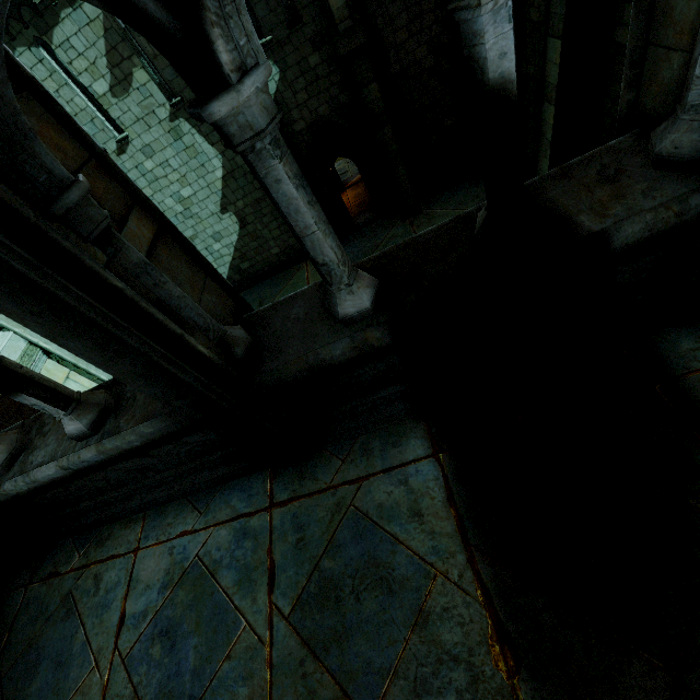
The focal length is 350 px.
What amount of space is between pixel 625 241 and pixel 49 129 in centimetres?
282

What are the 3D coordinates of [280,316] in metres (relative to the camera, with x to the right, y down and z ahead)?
(-0.49, -0.24, 2.47)

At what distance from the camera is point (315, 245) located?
178 centimetres

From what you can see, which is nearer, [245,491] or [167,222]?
[167,222]

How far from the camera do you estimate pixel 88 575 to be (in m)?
3.12

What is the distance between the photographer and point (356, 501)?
2490mm

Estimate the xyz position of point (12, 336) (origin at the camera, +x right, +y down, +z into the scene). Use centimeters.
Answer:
(-659, -27, 684)

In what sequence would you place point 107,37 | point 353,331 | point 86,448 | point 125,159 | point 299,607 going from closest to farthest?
point 353,331 < point 299,607 < point 86,448 < point 107,37 < point 125,159

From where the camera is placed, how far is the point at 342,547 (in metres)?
2.35

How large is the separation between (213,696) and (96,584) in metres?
1.60

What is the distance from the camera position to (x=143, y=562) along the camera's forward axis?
2.95 meters

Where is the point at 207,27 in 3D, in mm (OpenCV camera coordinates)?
(-443, -1000, 1087)

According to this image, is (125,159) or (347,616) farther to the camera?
(125,159)

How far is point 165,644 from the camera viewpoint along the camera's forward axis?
247 cm

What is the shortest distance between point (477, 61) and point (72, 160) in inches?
73.5

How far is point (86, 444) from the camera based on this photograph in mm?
2572

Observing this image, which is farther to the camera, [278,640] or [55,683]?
[55,683]

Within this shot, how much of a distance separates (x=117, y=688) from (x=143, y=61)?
1310 cm

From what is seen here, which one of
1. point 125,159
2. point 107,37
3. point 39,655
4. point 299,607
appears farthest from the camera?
point 125,159

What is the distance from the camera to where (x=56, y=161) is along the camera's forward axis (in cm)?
145

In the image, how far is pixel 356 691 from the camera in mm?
1897

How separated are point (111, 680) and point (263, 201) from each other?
1279 centimetres

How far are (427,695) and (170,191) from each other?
1412cm
